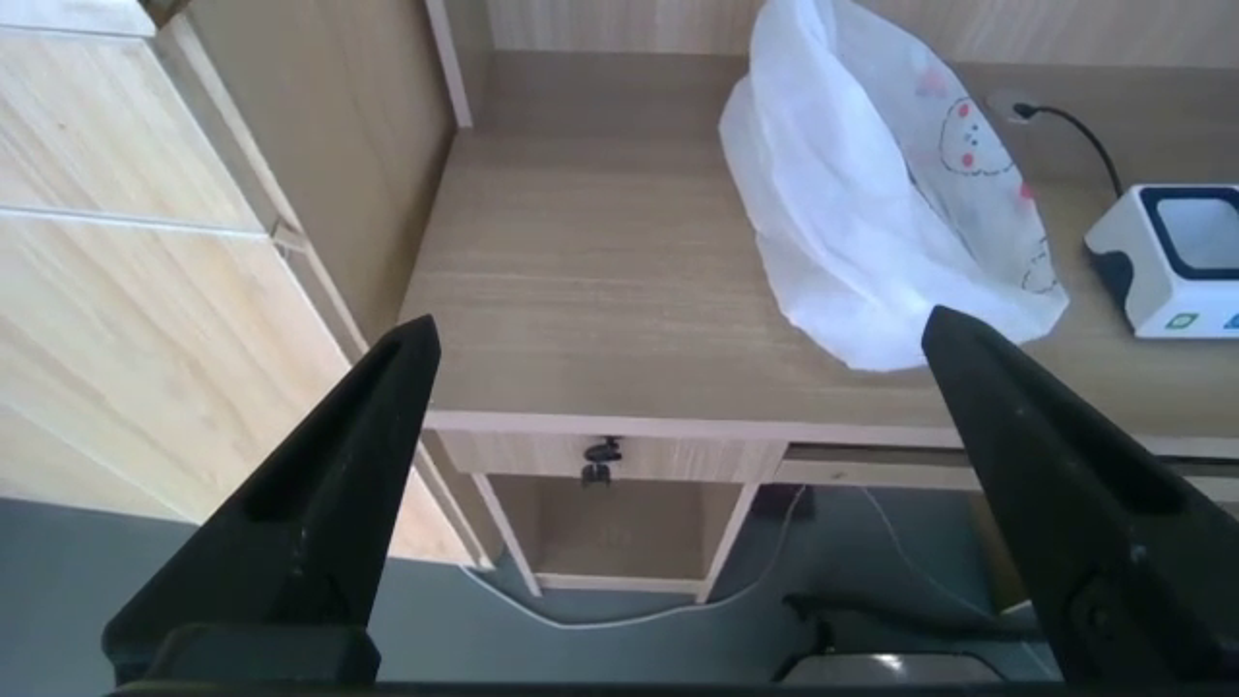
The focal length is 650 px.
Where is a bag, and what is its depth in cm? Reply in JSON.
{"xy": [874, 184], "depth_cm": 46.0}
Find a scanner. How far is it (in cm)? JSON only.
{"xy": [1172, 252], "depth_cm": 47.7}
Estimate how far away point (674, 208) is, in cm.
58.3
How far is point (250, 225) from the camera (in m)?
0.41
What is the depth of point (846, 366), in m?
0.49
